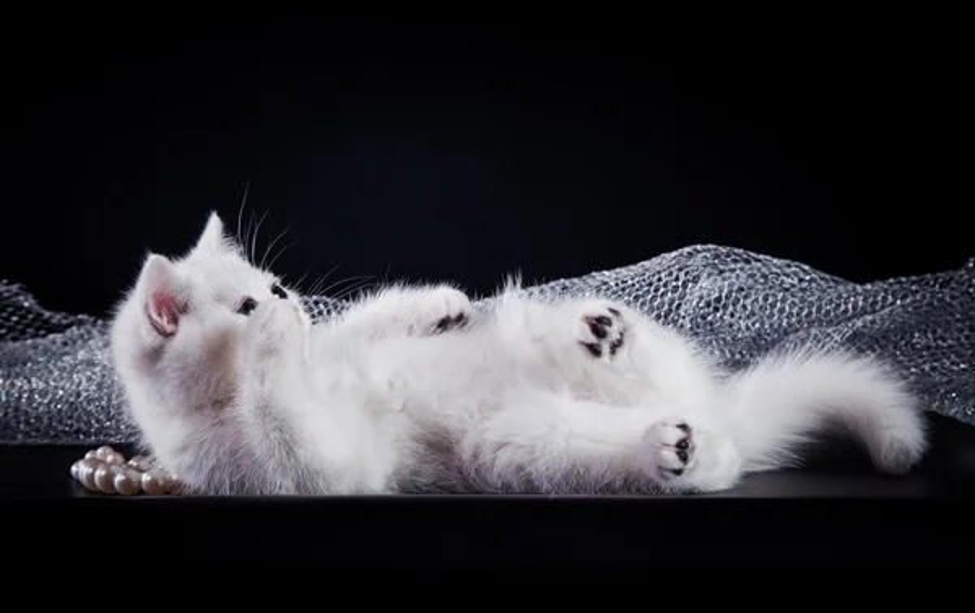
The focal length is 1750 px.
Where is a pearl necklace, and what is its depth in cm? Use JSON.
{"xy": [124, 475], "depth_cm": 90.7}
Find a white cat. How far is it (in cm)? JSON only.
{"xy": [462, 391], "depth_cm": 90.6}
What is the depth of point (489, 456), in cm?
88.4
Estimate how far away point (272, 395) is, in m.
0.83
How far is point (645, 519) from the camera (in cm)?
81.9
